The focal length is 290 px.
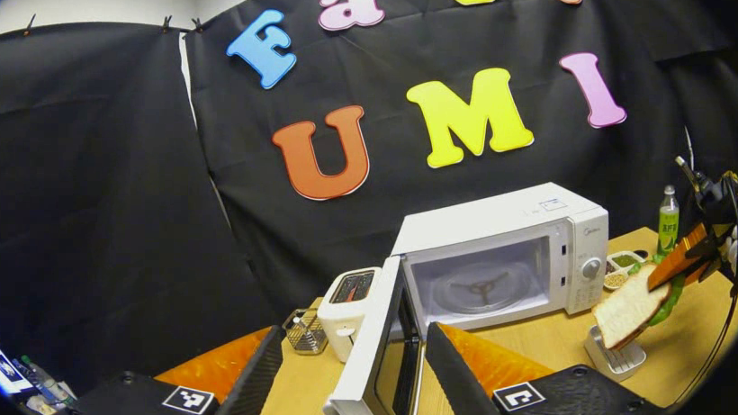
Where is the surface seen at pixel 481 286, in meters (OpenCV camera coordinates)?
(0.259, 0.206, 0.603)

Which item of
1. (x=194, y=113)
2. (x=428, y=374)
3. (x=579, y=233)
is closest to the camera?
(x=579, y=233)

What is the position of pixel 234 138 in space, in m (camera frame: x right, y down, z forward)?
(-0.447, -0.263, 0.858)

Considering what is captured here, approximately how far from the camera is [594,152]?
2.291 ft

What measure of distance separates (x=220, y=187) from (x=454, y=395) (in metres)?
0.957

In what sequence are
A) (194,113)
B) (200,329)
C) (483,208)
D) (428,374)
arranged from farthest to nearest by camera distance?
(194,113), (200,329), (483,208), (428,374)

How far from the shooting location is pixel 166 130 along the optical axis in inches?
28.60

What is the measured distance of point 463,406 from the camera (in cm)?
8.0

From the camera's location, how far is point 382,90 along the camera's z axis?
80.8 cm

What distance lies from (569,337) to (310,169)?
33.24 inches

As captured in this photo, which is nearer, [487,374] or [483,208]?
[487,374]

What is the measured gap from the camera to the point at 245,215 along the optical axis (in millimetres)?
896

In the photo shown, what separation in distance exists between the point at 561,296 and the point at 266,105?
999mm

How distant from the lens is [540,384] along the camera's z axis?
67mm

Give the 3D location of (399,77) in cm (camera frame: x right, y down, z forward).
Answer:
(9.6, -44.9, 79.4)

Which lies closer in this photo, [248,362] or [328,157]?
[248,362]

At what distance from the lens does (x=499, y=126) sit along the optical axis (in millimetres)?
780

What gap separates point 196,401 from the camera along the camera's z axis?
0.059 meters

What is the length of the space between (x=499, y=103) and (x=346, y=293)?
74.4cm

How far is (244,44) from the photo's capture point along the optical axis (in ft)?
2.603

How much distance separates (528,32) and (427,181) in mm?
694

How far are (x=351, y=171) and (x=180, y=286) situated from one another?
2.197 ft

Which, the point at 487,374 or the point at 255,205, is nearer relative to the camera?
the point at 487,374
